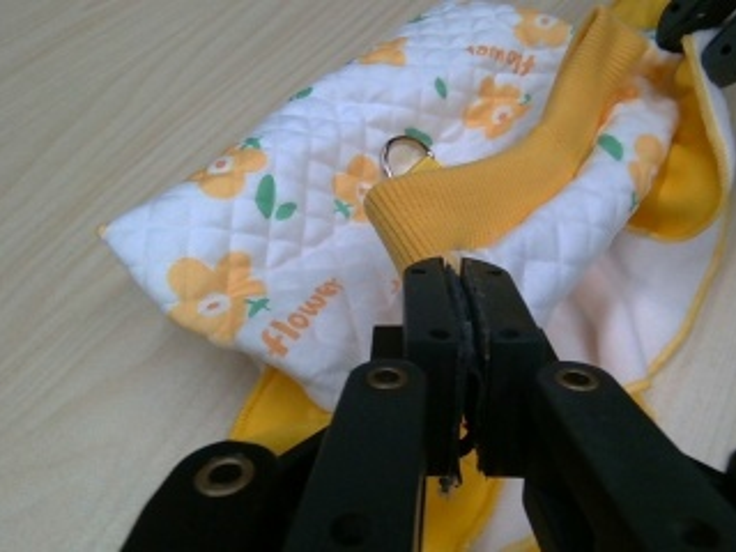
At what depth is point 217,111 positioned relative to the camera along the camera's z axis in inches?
9.24

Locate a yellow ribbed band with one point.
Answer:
[497, 189]

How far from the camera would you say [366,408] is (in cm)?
6.5

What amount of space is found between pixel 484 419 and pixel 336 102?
0.141 metres

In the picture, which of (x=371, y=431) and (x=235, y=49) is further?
(x=235, y=49)

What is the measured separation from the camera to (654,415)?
0.154 m

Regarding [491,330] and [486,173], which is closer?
[491,330]

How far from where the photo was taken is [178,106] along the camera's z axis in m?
0.237

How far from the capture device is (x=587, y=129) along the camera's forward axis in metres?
0.155

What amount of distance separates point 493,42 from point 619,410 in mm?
185

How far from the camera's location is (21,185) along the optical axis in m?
0.215

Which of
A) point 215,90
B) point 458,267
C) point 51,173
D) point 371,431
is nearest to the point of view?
point 371,431

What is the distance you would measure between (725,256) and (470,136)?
0.111 metres

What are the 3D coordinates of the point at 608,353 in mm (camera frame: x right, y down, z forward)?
(83, 27, 165)

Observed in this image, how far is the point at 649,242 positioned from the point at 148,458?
0.633 ft

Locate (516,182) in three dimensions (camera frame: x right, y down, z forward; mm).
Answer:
(41, -26, 134)

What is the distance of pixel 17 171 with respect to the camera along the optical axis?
21.9 cm

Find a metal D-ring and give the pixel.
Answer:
(405, 155)

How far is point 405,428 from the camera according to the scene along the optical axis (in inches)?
2.41
